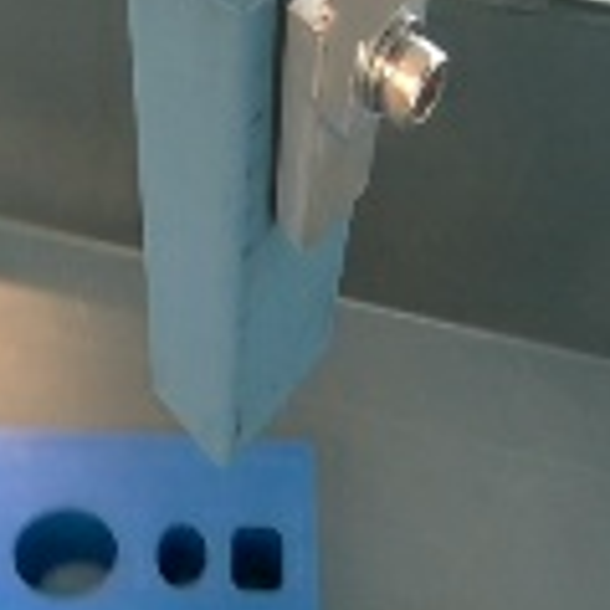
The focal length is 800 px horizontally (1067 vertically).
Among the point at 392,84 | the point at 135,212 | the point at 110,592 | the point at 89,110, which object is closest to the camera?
the point at 392,84

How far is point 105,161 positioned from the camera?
17.45 inches

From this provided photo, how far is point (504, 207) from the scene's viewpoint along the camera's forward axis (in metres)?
0.427

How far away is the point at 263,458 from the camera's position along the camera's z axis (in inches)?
14.41

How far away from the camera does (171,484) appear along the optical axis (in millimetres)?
356

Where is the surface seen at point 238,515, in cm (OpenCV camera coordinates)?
(-3.0, 7.0, 35.3)

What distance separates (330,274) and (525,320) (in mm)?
310

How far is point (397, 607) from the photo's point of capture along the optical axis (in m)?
0.395

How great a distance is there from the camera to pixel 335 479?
1.378 ft

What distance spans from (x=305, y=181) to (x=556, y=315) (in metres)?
0.356

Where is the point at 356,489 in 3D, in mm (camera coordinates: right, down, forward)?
(26, 71, 419)

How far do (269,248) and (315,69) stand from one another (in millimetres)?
37

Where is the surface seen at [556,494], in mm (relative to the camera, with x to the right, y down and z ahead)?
(128, 73, 430)

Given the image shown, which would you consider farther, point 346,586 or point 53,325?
point 53,325

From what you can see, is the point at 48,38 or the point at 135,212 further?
the point at 135,212

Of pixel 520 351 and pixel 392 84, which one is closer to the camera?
pixel 392 84

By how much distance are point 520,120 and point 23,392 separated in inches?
10.91

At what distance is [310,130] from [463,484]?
0.326 meters

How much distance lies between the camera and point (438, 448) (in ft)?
1.426

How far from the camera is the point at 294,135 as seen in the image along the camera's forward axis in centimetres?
12.7

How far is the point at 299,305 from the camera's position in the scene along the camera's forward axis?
170 millimetres

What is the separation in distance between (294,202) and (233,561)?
9.78 inches

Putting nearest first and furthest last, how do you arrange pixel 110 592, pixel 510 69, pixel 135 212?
1. pixel 110 592
2. pixel 510 69
3. pixel 135 212
